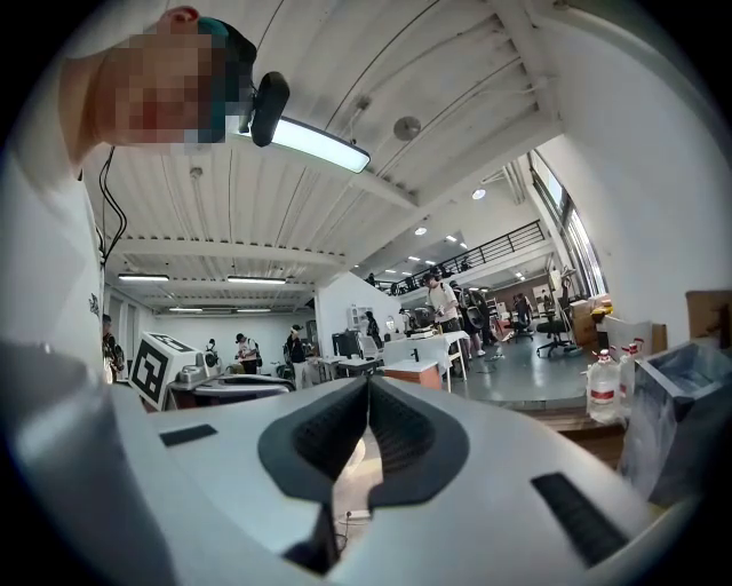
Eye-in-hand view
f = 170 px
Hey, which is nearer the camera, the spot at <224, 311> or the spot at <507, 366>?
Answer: The spot at <507, 366>.
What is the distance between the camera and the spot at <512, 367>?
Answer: About 2.1 m.
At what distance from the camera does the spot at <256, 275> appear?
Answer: About 3.7 m.
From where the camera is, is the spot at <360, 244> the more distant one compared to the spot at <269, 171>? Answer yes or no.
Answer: Yes.
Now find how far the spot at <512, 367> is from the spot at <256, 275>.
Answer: About 5.4 m.
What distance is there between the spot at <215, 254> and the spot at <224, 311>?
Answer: About 3.3 m.
